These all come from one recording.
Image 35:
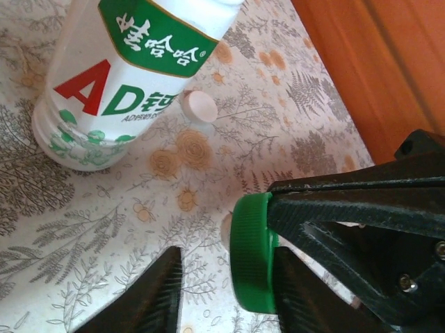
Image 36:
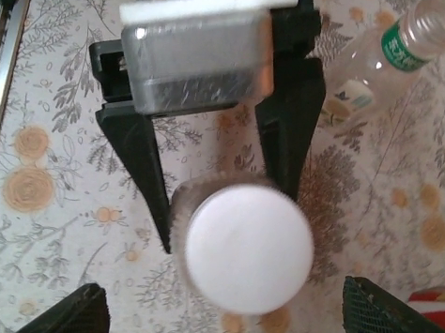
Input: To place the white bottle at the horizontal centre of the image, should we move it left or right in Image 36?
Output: left
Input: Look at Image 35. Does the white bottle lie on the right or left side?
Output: left
